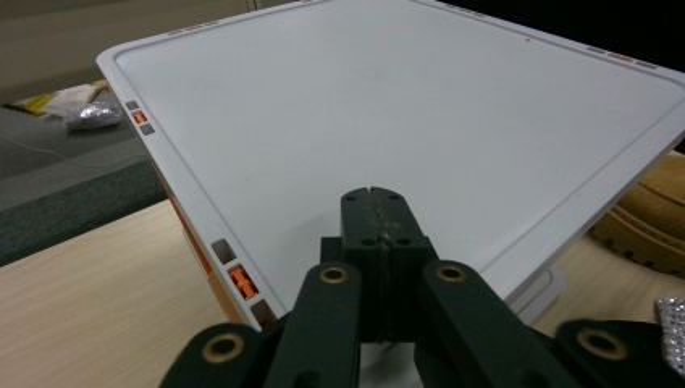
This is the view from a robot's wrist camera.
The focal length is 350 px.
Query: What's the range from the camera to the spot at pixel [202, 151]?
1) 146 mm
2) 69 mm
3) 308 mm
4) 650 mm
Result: 1) 146 mm
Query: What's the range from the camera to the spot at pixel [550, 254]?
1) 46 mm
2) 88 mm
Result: 2) 88 mm
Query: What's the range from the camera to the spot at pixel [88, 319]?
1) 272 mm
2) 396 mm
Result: 1) 272 mm
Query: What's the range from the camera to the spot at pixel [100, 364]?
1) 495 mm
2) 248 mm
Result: 2) 248 mm
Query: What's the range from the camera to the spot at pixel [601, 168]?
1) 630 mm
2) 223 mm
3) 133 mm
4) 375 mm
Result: 3) 133 mm
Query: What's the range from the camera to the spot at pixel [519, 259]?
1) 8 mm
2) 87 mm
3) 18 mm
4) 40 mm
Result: 2) 87 mm
